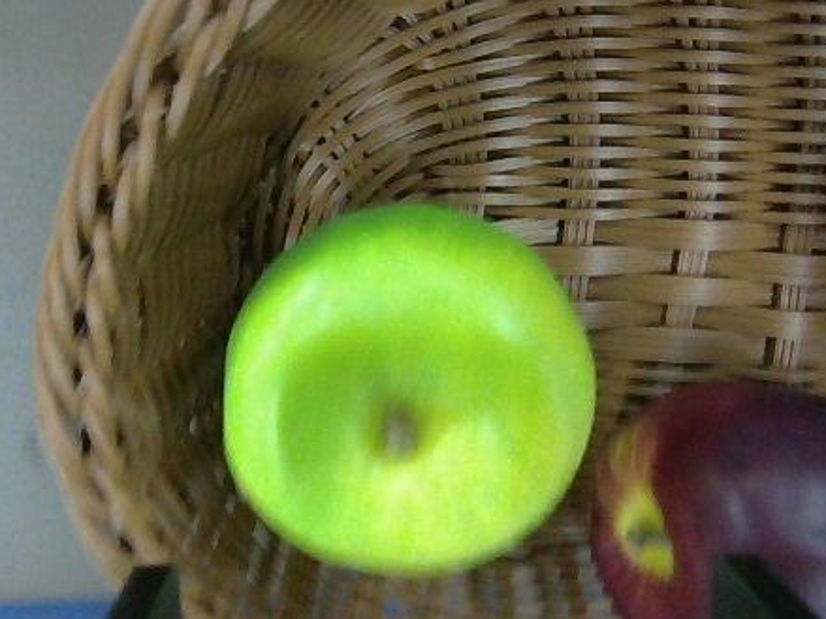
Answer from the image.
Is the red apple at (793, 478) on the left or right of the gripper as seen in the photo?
Easy: right.
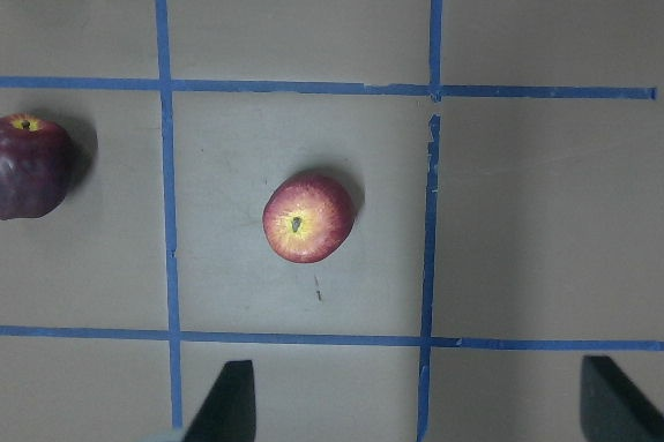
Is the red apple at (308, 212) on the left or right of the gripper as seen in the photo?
Easy: left.
